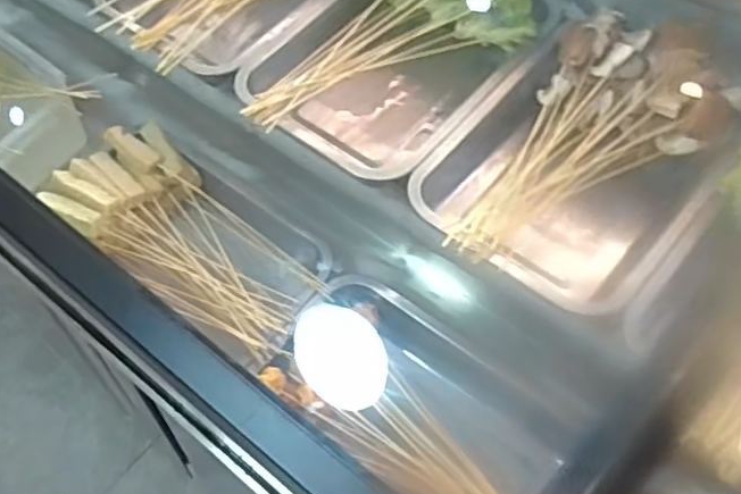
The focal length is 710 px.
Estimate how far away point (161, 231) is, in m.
0.726
